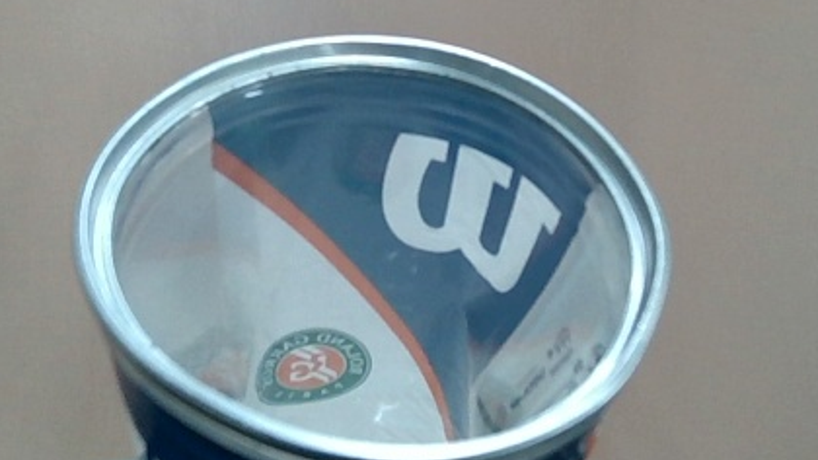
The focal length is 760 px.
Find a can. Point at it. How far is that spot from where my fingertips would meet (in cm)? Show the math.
Where the fingertips would meet: at (356, 450), depth ≈ 16.4 cm
Can: at (372, 264), depth ≈ 15.2 cm
Forward = object depth - fingertip depth = 15.2 - 16.4 = -1.2 cm
Right of the fingertips ≈ 0.4 cm
Down from the fingertips ≈ -4.2 cm
Straight-line distance = √(forward² + right² + down²) = √((-1.2)² + 0.4² + (-4.2)²) = 4.4 cm
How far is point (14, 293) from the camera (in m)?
0.273
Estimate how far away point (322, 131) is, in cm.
13.8
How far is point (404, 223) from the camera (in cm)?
14.7
